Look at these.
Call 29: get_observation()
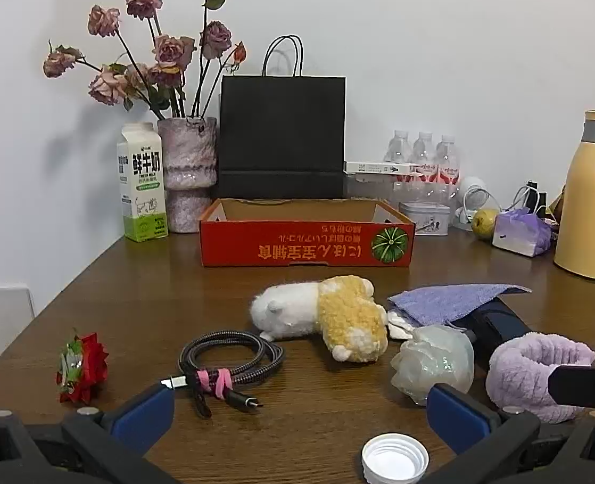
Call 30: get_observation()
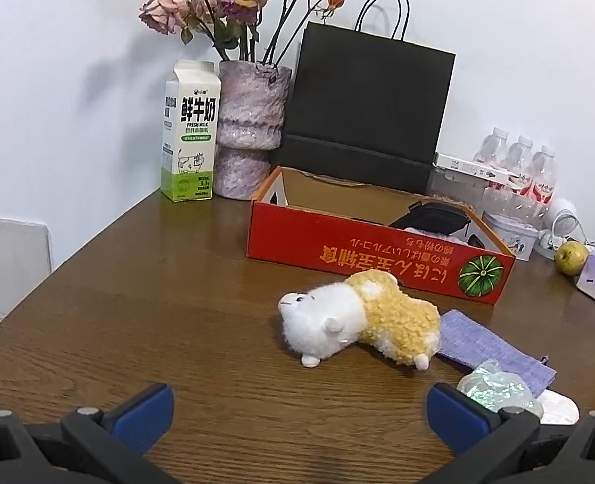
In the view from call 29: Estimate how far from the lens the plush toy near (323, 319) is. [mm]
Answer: I'd estimate 346 millimetres.
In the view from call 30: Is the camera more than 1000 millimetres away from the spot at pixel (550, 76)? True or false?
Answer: False.
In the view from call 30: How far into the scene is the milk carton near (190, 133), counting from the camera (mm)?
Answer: That's 603 millimetres.
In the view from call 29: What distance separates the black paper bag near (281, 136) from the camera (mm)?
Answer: It's roughly 783 millimetres from the lens.
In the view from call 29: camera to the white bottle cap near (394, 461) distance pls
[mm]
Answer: Maybe 210 millimetres.
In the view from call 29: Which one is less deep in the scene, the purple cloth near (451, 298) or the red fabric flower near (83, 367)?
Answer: The red fabric flower, I think.
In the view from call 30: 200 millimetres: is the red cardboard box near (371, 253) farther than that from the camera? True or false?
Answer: True.
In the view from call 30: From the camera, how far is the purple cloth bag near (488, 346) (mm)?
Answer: 363 millimetres or so.
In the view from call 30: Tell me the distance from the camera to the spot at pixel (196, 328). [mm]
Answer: About 330 millimetres.
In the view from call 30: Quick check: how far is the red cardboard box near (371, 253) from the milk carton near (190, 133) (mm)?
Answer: 349 millimetres or so.
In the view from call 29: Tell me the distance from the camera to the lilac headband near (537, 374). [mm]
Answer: That's 232 millimetres.
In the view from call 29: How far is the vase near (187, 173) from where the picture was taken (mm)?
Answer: Around 767 millimetres.
